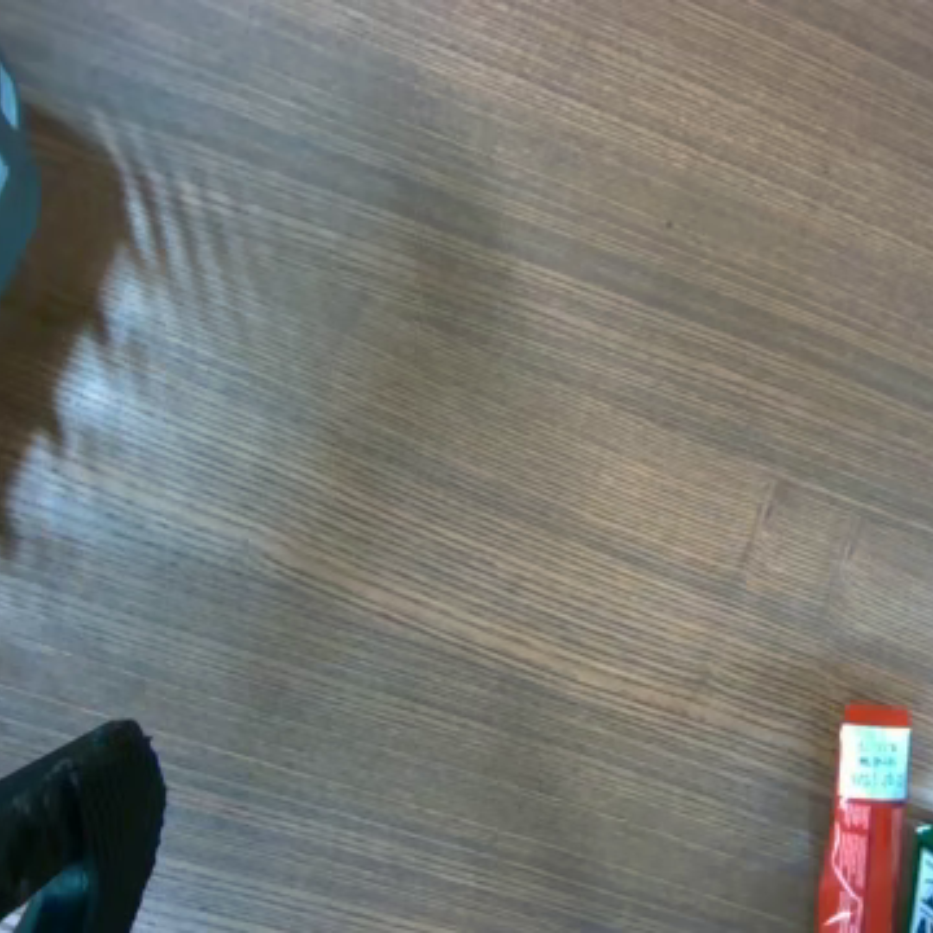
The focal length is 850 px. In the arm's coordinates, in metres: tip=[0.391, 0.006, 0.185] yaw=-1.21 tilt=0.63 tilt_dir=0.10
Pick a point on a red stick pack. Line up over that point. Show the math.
Red stick pack: at (872, 781)
Where the gripper would land: (472, 651)
Offset right in the image ≈ 0.145 m
Offset up in the image ≈ -0.047 m
Image right, in the arm's axes = (cos(yaw), sin(yaw)) = (cos(-1.21), sin(-1.21)) = (0.353, -0.936)
Image up, in the arm's axes = (-sin(yaw), cos(yaw)) = (0.936, 0.353)
Move = offset right * image right + offset up * image up = 0.145 * (0.353, -0.936) + (-0.047) * (0.936, 0.353) = (0.007, -0.152) m
Goal = tip + move = (0.391, 0.006) + (0.007, -0.152) = (0.398, -0.146) m
Distance to move = sqrt(0.007^2 + (-0.152)^2) = 0.152 m
Lined up to begin with (within 0.02 m)? 0.152 >= 0.02, so no
